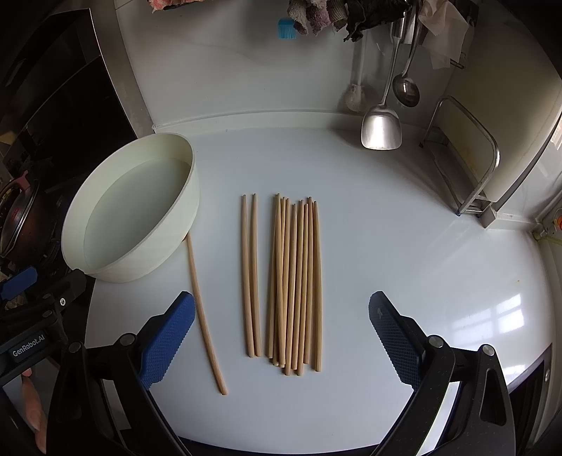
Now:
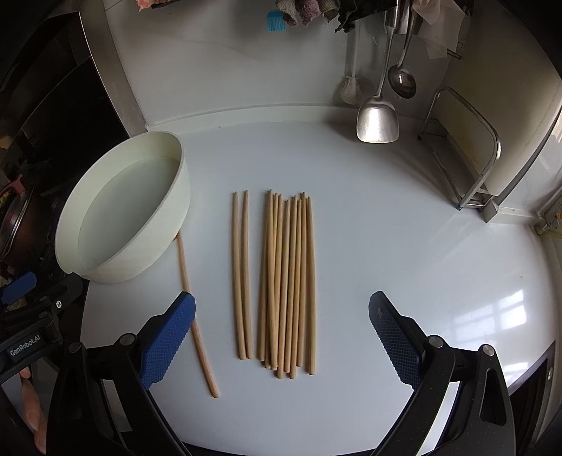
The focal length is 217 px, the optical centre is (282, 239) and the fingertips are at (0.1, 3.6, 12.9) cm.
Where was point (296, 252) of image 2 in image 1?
[304, 254]
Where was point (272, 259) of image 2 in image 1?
[280, 260]
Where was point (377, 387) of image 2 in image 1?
[379, 385]
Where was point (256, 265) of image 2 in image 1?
[265, 266]
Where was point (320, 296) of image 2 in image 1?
[325, 296]
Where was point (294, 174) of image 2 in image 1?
[300, 178]
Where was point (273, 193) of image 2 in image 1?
[281, 197]
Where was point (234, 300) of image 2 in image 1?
[243, 300]
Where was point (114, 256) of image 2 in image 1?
[124, 255]
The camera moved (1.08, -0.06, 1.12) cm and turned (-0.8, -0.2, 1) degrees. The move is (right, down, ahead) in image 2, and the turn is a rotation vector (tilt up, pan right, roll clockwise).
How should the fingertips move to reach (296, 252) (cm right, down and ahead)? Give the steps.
Match in image 1: (304, 254)
Lens distortion: small
With the camera's turn undone = (304, 254) rotated by (0.8, 0.2, -1) degrees = (305, 251)
Disparity in x = 305 - 296 = 9 px, too small to triangulate
Estimated depth ≈ 26.9 cm
Right of the camera ≈ 1.9 cm
Down from the camera ≈ 1.7 cm
From the fingertips = (right, down, depth) - fingertips = (1.9, 1.7, 26.9) - (0.1, 3.6, 12.9) = (1.8, -1.9, 14.0) cm
Between the fingers? no
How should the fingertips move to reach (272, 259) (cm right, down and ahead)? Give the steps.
Match in image 1: (280, 260)
Lens distortion: small
With the camera's turn undone = (280, 260) rotated by (0.8, 0.2, -1) degrees = (281, 257)
Disparity in x = 281 - 272 = 9 px, too small to triangulate
Estimated depth ≈ 25.9 cm
Right of the camera = (x - centre x) · depth / focal length = (272 - 282) · 25.9 / 217 = -1.2 cm
Down from the camera = (y - centre y) · depth / focal length = (259 - 239) · 25.9 / 217 = 2.4 cm
From the fingertips = (right, down, depth) - fingertips = (-1.2, 2.4, 25.9) - (0.1, 3.6, 12.9) = (-1.3, -1.2, 13.0) cm
Between the fingers? no
